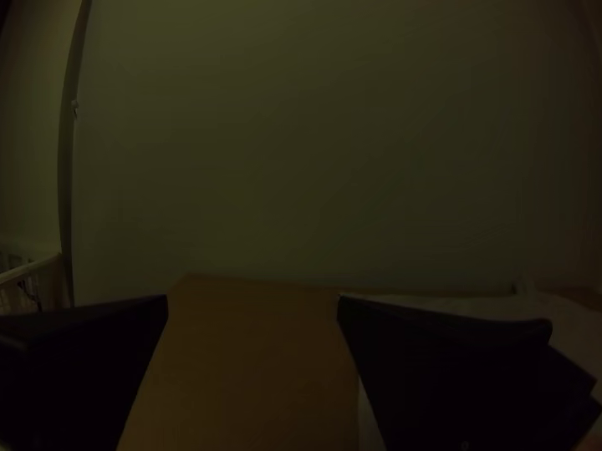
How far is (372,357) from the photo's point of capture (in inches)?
3.27

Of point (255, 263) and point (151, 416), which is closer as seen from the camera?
point (151, 416)

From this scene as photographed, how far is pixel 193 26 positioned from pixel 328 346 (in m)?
0.699

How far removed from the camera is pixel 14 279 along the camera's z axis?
397 mm

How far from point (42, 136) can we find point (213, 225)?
59.0 cm

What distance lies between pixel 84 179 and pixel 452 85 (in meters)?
0.918

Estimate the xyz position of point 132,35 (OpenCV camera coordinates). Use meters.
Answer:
(-0.397, -0.489, 0.516)

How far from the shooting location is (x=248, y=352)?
12.70 inches

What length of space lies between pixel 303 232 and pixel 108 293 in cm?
52.3

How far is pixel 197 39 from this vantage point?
20.67 inches

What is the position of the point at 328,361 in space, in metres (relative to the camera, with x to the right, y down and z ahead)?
(0.037, 0.162, 0.319)

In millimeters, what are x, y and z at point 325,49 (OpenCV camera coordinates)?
(67, -373, 534)

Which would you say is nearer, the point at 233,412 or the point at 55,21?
the point at 233,412

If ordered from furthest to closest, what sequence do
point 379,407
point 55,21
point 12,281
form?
point 55,21 → point 12,281 → point 379,407

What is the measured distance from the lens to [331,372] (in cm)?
29.8

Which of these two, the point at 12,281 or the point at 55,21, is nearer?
the point at 12,281

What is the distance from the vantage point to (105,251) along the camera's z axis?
0.596 metres

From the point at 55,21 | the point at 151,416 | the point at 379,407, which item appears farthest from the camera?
the point at 55,21

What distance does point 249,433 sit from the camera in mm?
196

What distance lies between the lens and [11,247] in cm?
59.0

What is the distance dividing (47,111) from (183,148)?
47.7cm

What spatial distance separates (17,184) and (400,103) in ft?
3.556

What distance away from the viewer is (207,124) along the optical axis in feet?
1.823
